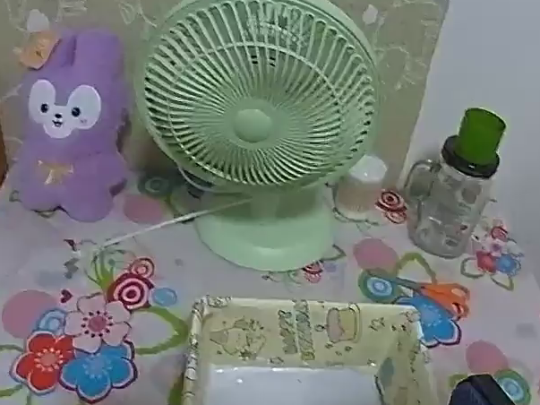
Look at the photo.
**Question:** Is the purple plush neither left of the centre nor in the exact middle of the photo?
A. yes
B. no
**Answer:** B.

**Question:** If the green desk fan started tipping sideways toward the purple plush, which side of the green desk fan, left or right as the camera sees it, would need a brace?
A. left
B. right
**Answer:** A.

